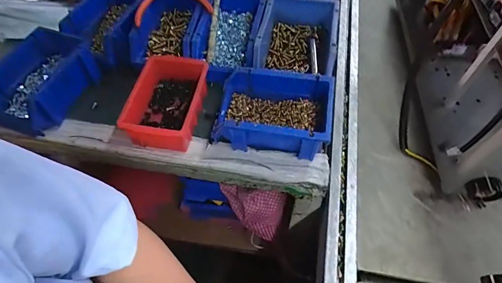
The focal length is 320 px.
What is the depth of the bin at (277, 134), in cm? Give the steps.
Endpoints: (215, 122), (332, 121)
Real size ≈ 16.7 cm
Size in the image = √((332 - 215)² + (122 - 121)²) = 117 px
Distance = focal length × real size / size in the image = 320 × 16.7 / 117 = 45.7 cm
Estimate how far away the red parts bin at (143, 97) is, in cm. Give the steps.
Endpoints: (176, 56), (149, 146)
Real size ≈ 14.4 cm
Size in the image = √((176 - 149)² + (146 - 56)²) = 94 px
Distance = focal length × real size / size in the image = 320 × 14.4 / 94 = 49.0 cm
